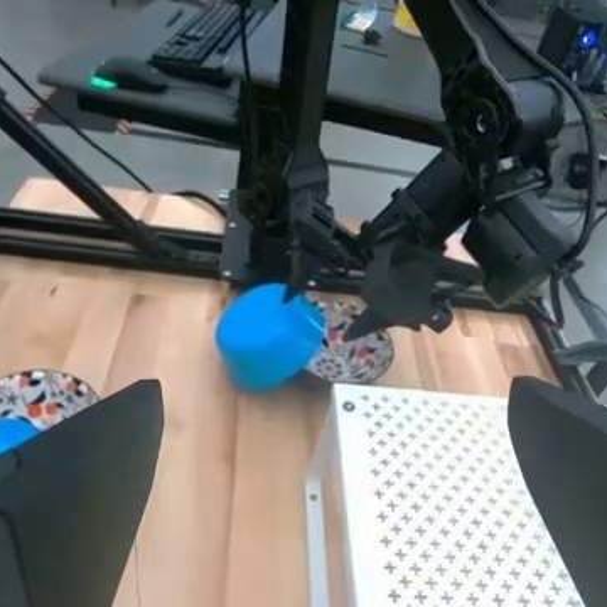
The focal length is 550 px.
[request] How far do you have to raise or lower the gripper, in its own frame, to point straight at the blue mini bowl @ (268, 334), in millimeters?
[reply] 156 mm down
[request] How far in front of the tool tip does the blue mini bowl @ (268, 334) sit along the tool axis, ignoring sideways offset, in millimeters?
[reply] about 392 mm
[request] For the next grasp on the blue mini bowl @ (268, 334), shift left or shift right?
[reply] left
